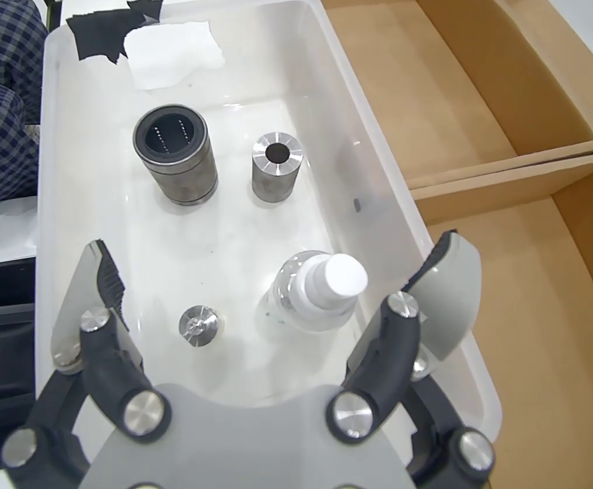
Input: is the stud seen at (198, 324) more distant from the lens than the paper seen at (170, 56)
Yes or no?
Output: no
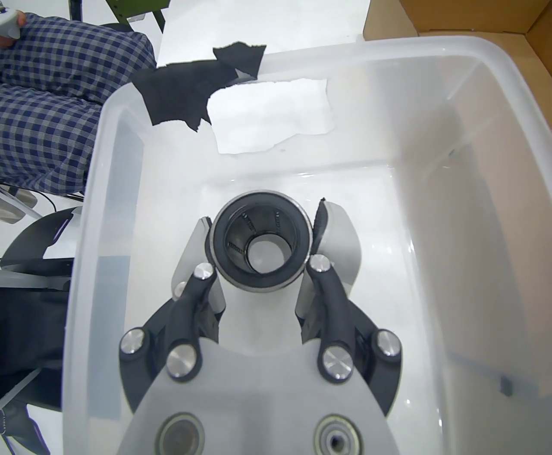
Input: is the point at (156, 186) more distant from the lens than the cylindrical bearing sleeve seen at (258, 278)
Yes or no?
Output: yes
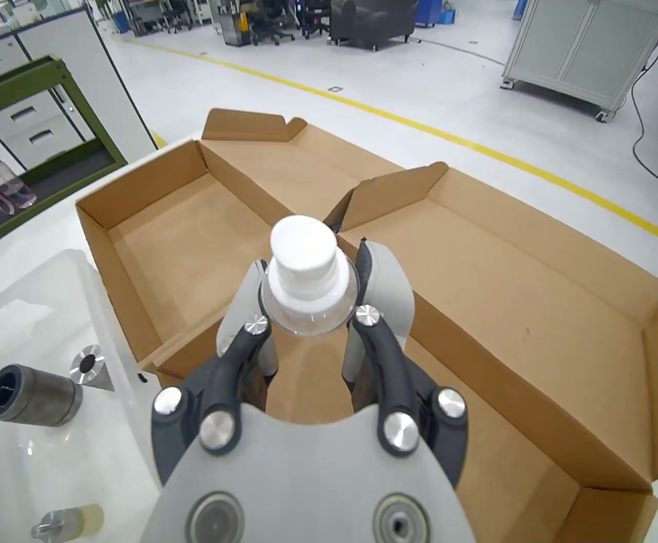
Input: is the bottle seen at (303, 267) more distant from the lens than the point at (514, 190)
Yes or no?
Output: no
